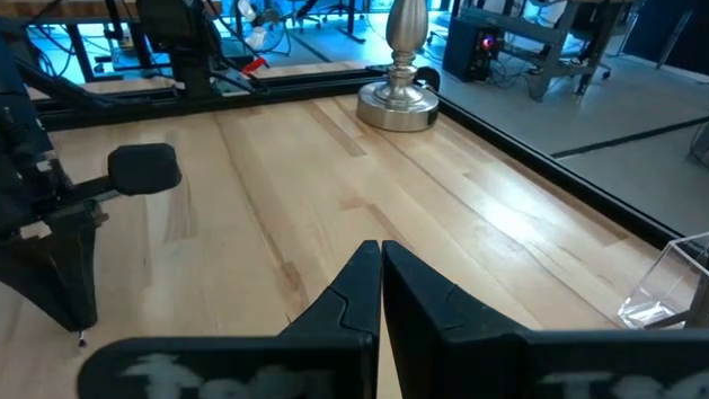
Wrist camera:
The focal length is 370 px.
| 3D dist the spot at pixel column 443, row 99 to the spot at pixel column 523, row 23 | 3069 millimeters. |
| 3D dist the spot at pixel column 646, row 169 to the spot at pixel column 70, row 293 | 2814 millimeters. |
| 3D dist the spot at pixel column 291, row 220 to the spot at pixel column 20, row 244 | 203 millimeters. |
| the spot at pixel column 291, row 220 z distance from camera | 365 millimeters. |
